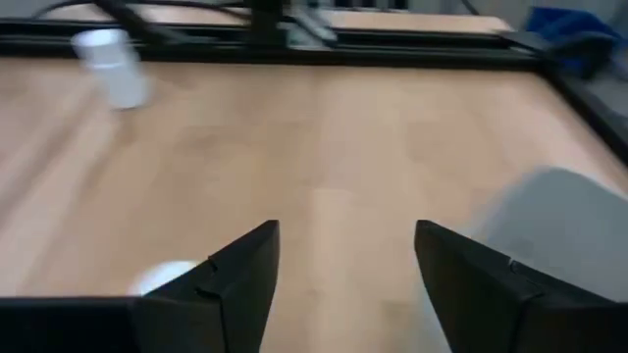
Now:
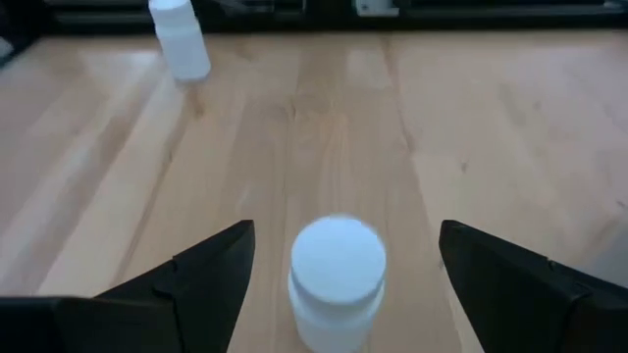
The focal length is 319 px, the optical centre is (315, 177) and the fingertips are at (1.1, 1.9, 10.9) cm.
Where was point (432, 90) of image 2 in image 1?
[347, 126]
